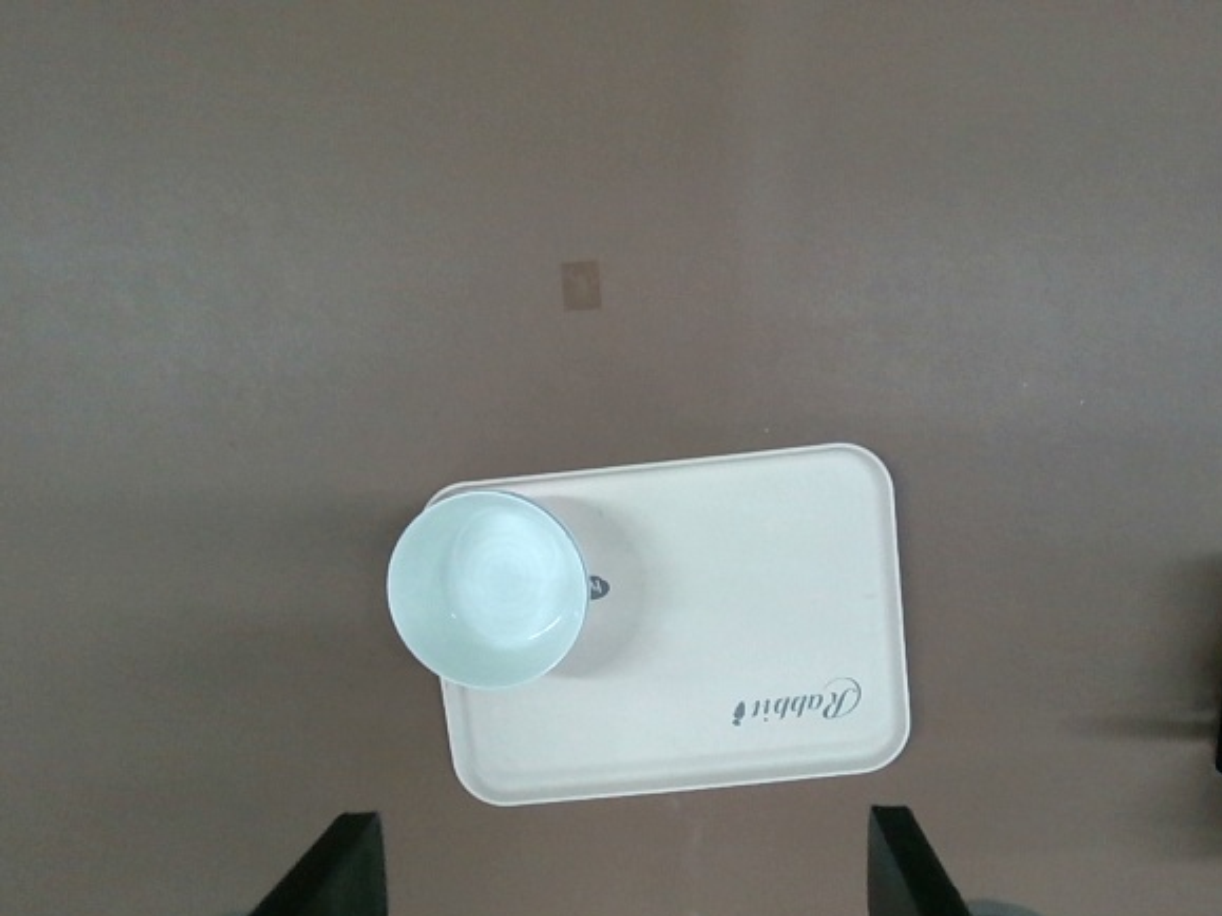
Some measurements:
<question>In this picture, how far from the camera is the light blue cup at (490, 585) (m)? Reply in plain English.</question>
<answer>The depth of the light blue cup at (490, 585) is 0.524 metres.</answer>
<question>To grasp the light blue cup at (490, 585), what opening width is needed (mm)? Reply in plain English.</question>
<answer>A grasp on the light blue cup at (490, 585) requires a jaw opening of about 118 millimetres.</answer>
